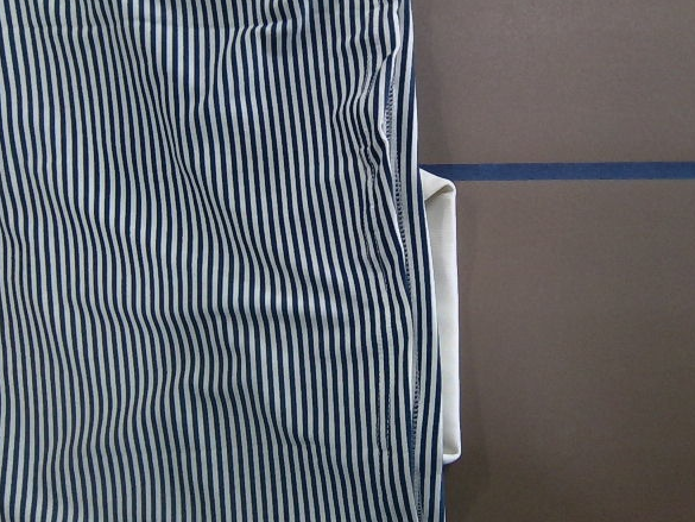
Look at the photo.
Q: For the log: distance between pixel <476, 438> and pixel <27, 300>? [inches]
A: 11.2 in
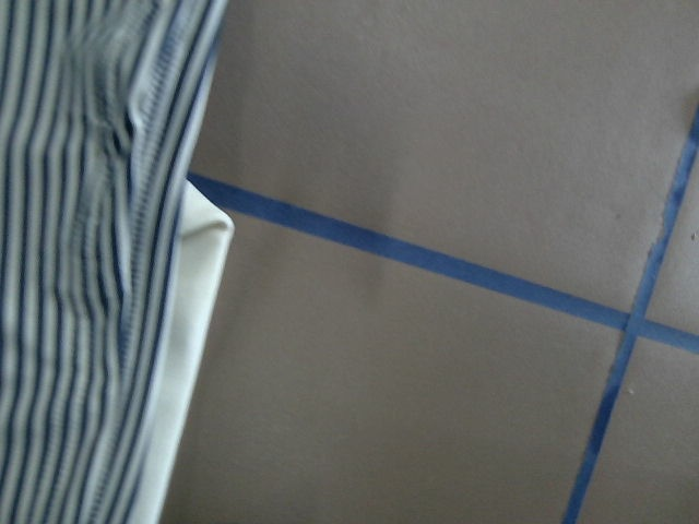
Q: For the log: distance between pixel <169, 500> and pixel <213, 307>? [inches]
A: 3.4 in
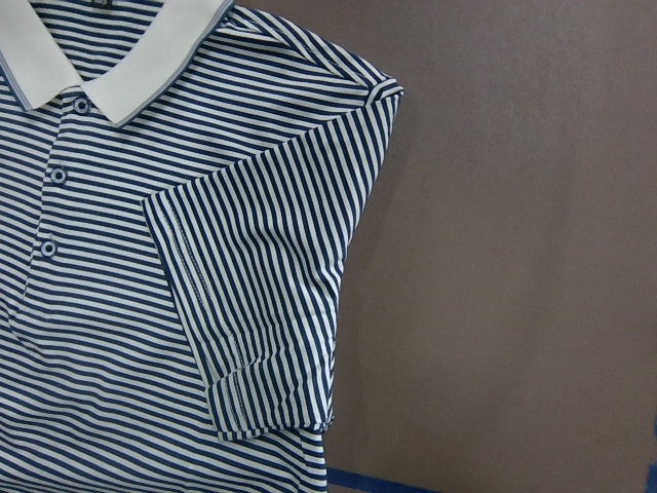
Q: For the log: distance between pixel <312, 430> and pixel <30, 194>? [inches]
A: 9.7 in
